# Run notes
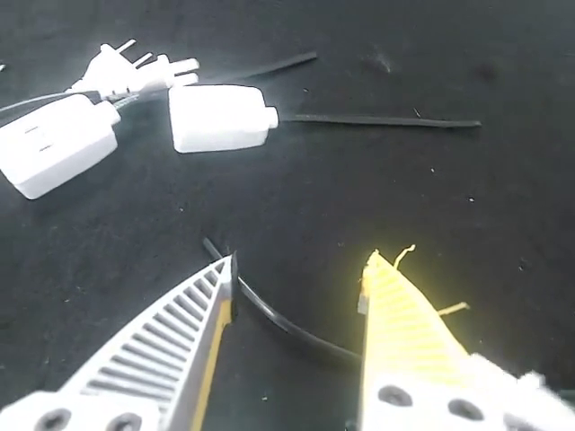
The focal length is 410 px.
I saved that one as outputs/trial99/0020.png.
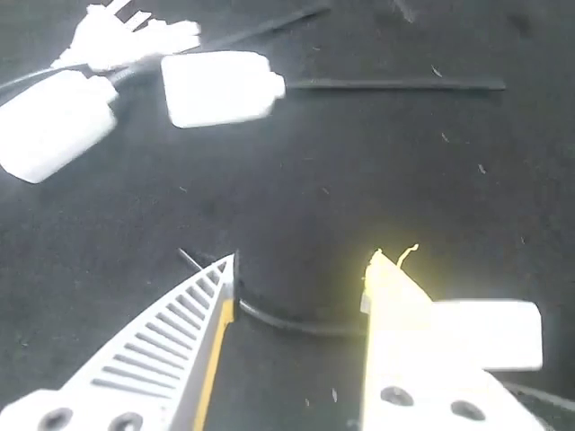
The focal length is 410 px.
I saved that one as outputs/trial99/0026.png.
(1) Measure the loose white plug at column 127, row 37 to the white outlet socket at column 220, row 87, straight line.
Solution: 5.4cm
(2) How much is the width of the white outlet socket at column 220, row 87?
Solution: 3.6cm
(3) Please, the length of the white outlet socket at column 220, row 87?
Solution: 6.2cm
